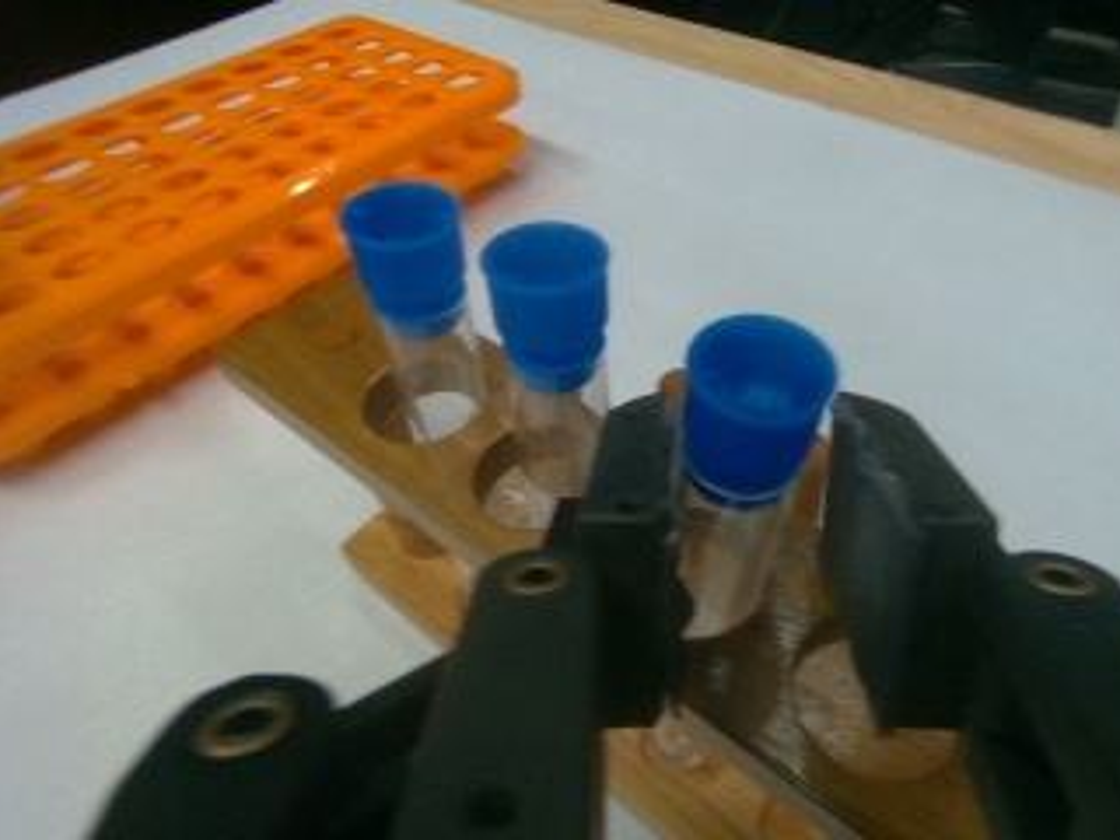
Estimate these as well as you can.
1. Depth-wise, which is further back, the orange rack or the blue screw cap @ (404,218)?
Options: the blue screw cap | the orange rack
the orange rack
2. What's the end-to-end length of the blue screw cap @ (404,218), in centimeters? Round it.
2 centimetres.
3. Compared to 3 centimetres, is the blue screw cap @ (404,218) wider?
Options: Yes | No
No
